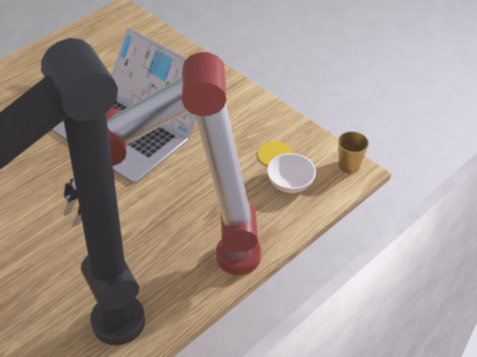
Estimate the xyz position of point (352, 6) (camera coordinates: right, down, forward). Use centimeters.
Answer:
(59.9, -90.3, 396.1)

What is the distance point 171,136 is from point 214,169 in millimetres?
578

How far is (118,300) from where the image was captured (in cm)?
160.2

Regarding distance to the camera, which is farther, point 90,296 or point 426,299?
point 90,296

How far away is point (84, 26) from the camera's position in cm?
252.4

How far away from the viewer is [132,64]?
7.306ft

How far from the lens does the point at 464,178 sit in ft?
4.179

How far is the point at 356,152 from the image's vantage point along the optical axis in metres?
2.000

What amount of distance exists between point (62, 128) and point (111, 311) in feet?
2.353

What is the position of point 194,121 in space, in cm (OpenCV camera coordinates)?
(-12.5, -16.1, 213.3)

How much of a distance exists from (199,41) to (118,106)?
159.3 centimetres

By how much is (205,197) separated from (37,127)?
2.819ft

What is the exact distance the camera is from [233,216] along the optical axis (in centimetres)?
170.9

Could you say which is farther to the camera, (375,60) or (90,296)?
(375,60)

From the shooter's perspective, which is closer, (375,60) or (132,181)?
(132,181)

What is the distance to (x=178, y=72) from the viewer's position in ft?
7.035

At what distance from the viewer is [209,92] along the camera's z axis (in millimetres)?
1419
